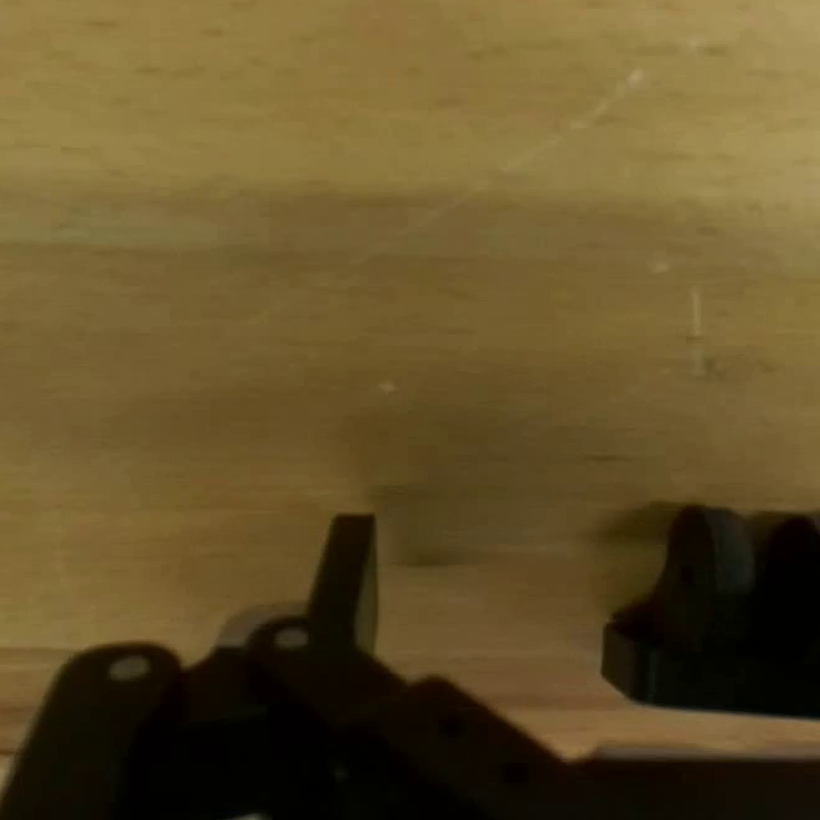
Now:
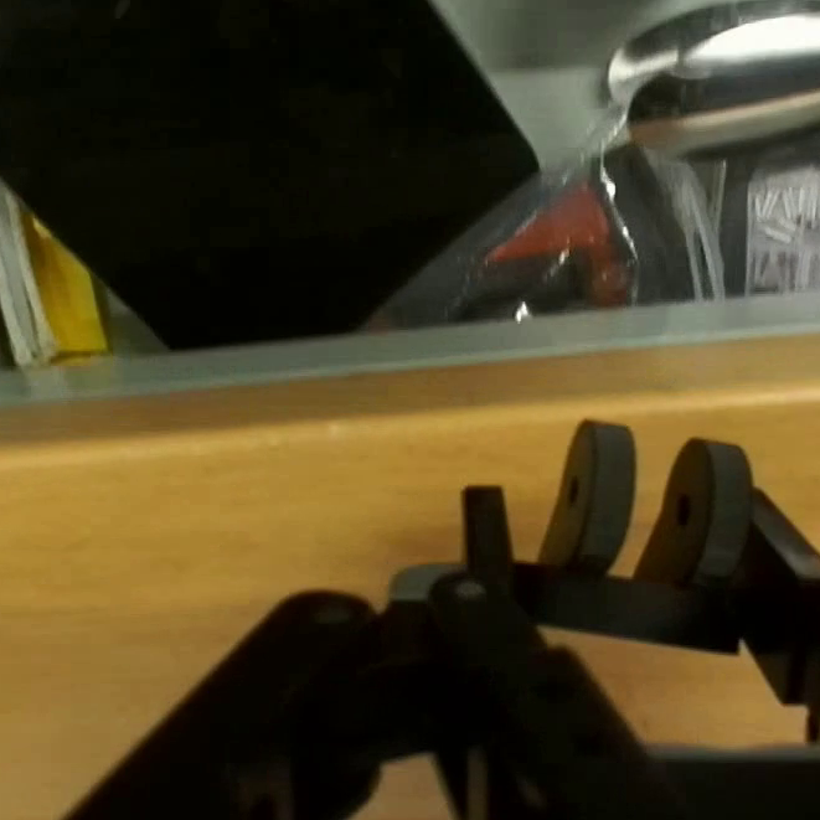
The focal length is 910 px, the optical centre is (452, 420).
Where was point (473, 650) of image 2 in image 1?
on the gripper
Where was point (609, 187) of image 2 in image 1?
out of view
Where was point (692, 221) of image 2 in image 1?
out of view
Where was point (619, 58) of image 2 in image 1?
out of view
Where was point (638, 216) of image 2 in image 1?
out of view
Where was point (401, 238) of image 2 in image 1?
out of view
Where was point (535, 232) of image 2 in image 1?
out of view
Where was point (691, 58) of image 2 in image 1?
out of view
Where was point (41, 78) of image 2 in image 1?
out of view
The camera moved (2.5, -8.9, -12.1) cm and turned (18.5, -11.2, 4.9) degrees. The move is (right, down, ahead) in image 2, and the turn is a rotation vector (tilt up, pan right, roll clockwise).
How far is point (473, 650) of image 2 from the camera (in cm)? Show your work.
Same point in image 1: it moves with the camera, so can't triangulate
Estimated depth ~ 10.7 cm
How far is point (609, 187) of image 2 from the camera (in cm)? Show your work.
Same point in image 1: out of view, so can't triangulate
Estimated depth ~ 29.5 cm
